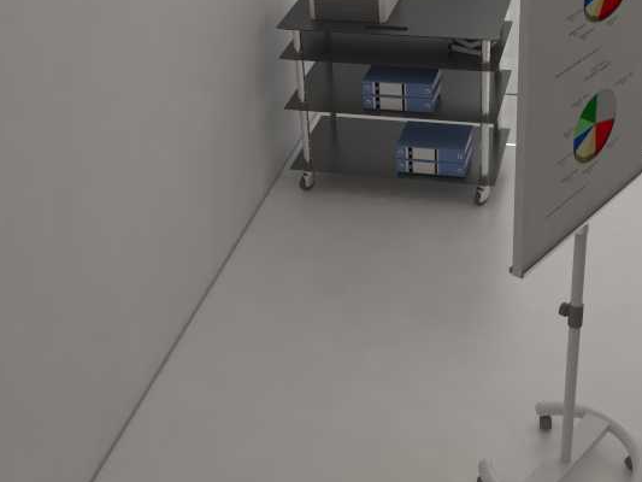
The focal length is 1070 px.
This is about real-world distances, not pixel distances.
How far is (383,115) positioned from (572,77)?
7.36ft

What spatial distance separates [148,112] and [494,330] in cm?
157

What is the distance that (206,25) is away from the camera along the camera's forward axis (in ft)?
14.0

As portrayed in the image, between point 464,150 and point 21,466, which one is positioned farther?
point 464,150

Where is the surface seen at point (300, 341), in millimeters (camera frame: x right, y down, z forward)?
(-79, 394, 4231)

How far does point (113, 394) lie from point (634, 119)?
2012 mm

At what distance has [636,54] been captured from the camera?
2830mm

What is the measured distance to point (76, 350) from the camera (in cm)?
350

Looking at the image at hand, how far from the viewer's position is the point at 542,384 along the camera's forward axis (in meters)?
3.92

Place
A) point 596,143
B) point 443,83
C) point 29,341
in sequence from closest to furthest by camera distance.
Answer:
point 596,143, point 29,341, point 443,83

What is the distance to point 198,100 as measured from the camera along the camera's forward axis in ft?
14.0

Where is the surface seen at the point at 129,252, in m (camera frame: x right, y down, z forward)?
(-0.67, 0.04, 3.80)

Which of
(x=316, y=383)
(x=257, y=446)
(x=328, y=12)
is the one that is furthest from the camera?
(x=328, y=12)

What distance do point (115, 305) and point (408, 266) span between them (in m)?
1.39

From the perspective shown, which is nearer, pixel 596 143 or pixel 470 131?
pixel 596 143

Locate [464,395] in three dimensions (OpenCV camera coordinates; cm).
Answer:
(52, 56, 390)

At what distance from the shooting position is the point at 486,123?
469 centimetres

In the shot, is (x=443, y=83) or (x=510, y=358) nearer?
(x=510, y=358)

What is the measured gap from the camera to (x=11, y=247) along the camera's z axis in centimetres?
307

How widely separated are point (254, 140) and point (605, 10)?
256cm

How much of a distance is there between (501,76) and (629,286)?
126 centimetres

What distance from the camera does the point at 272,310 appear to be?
14.5 ft

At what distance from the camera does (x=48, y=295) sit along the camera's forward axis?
130 inches
